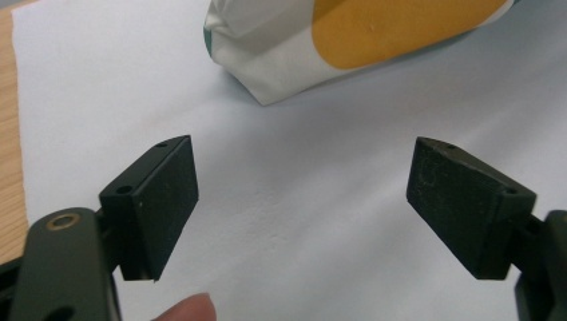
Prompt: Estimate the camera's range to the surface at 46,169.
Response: 19.0 centimeters

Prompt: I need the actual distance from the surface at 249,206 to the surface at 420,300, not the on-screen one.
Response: 9.6 centimeters

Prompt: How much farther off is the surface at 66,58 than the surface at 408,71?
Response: 4.1 centimeters

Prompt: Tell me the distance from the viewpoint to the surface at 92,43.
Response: 26.3 centimeters

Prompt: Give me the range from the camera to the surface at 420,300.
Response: 13.3 centimeters

